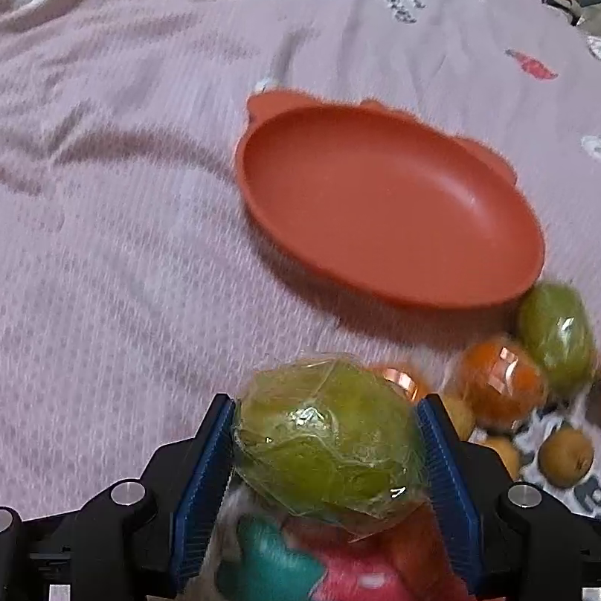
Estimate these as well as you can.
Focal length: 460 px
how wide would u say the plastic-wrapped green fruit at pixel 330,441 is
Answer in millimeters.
43 mm
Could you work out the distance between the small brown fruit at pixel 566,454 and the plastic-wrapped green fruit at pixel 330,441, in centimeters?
13.4 cm
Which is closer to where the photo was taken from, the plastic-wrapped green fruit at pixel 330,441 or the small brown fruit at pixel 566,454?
the plastic-wrapped green fruit
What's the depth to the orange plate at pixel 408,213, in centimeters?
22.7 cm
